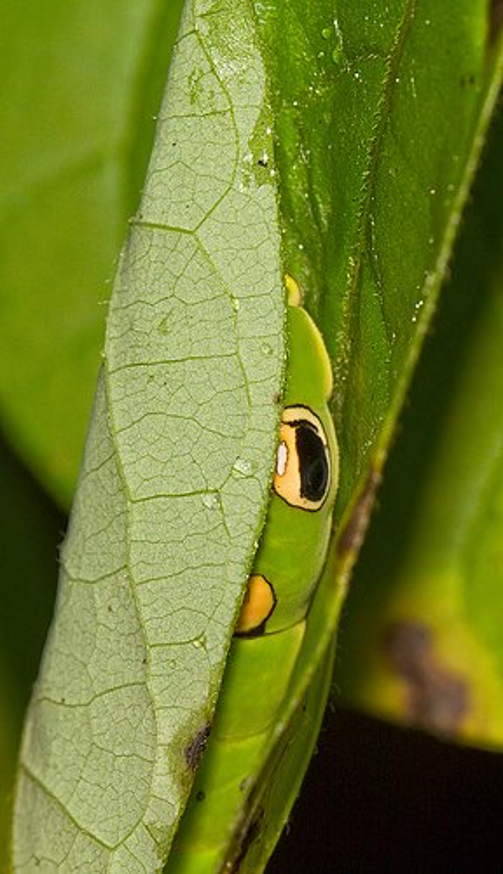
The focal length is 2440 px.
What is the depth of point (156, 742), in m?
0.136
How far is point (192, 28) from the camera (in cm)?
13.0
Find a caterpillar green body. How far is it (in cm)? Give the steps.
Location: (269, 607)
Edges: (206, 869), (296, 287)
Size in the image = √((296 - 206)² + (869 - 287)²) = 589 px
Physical size ≈ 3.3 cm
Distance from the camera = focal length · physical size / size in the image = 2440 · 3.3 / 589 = 13.7 cm
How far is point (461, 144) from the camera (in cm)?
13.1
